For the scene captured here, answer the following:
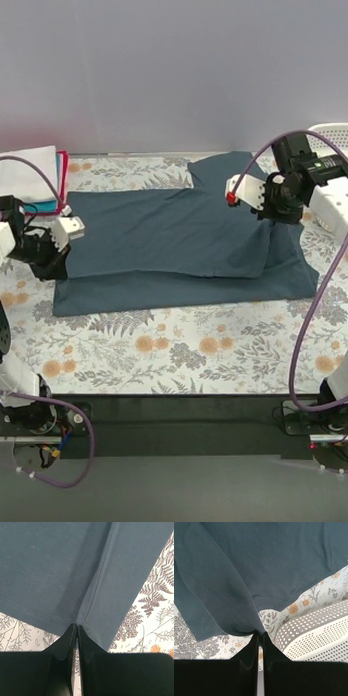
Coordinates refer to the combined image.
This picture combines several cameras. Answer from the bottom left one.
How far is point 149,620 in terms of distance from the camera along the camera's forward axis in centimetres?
23.1

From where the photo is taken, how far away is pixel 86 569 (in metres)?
0.19

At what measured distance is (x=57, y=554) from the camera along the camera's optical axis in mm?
183

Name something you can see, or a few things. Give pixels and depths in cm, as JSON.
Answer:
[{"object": "hem", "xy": [84, 605], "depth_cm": 20.5}]

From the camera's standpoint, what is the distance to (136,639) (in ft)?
0.77

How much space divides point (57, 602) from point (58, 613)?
16 mm

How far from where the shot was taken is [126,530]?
0.632ft

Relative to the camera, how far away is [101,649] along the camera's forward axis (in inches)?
3.25

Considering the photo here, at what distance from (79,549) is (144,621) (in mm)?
147

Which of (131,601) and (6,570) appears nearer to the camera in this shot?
(6,570)

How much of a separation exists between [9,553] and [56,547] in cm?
5.9

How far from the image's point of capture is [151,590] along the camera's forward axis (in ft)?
0.72

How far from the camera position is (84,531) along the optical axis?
18.3cm

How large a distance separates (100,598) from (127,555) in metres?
0.07

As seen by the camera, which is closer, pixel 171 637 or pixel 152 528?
pixel 152 528

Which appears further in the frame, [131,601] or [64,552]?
[131,601]

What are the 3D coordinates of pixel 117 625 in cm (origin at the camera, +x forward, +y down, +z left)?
(22.1, 2.5, -4.6)

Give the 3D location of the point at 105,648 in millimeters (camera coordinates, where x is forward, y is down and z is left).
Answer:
(226, 63, -28)
